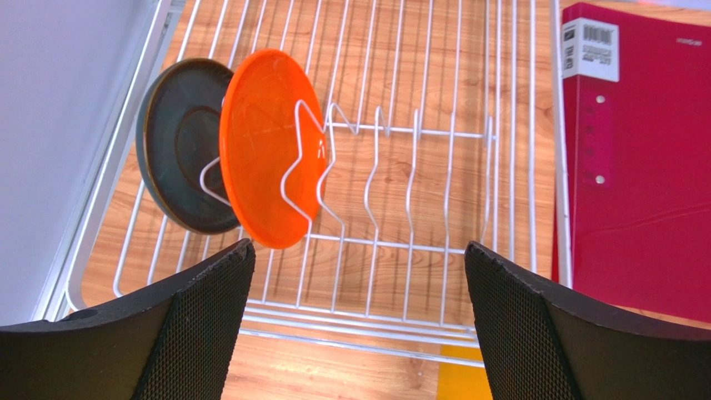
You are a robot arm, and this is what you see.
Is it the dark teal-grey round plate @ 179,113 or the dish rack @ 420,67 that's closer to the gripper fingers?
dark teal-grey round plate
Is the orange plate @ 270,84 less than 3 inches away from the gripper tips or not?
Nope.
